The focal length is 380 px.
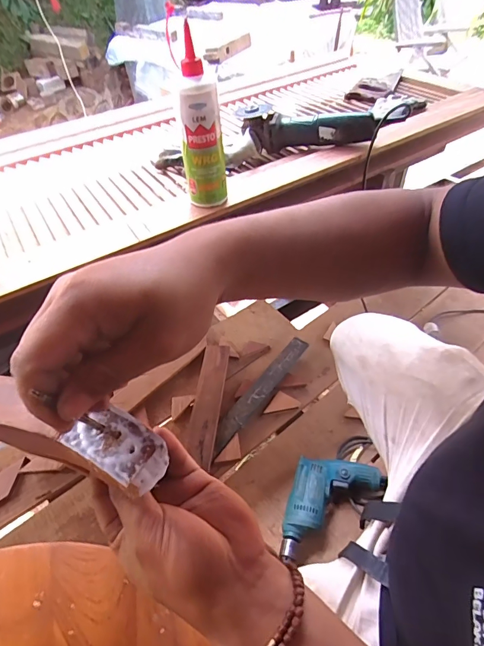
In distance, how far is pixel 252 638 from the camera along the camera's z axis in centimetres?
22.3

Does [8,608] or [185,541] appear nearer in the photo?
[185,541]

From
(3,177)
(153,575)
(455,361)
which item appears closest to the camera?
(153,575)

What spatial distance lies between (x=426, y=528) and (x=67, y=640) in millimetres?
316

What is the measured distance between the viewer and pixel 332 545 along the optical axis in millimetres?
751

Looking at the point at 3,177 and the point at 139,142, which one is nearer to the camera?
the point at 3,177

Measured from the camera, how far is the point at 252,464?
85.3cm

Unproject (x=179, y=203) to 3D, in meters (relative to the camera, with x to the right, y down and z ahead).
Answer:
(-0.112, -0.215, 0.689)

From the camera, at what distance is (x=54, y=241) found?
652mm

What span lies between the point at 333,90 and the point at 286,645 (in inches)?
53.19

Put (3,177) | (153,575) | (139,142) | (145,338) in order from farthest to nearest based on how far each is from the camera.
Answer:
(139,142) → (3,177) → (153,575) → (145,338)

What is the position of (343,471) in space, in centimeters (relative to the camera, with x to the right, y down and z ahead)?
(21.0, 30.6, 79.4)

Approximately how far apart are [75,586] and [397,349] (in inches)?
19.53

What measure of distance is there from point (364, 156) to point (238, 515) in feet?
2.30

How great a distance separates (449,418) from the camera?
520mm

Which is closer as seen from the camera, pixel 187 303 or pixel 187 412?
pixel 187 303

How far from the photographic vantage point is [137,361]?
0.20 meters

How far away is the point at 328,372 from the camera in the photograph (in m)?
1.02

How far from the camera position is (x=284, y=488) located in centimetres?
83.4

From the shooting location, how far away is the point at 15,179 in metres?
0.83

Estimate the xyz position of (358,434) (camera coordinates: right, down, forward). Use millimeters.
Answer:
(272, 260, 896)

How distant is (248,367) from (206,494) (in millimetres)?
771
